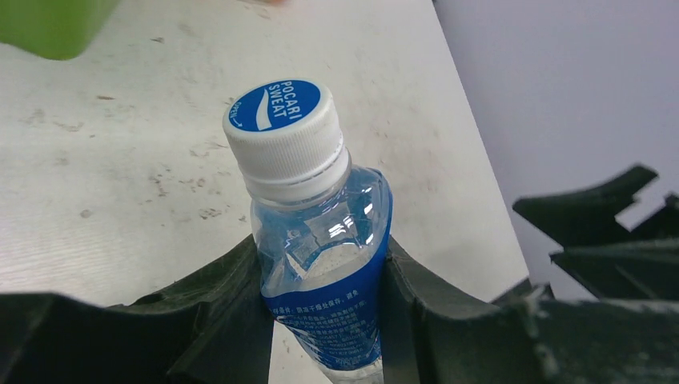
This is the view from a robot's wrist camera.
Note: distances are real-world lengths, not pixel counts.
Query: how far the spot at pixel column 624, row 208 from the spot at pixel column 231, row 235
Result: about 373 millimeters
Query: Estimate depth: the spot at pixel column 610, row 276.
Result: about 235 millimeters
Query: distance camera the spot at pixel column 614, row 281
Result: about 236 millimeters
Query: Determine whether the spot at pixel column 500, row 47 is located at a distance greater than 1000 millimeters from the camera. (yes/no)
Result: no
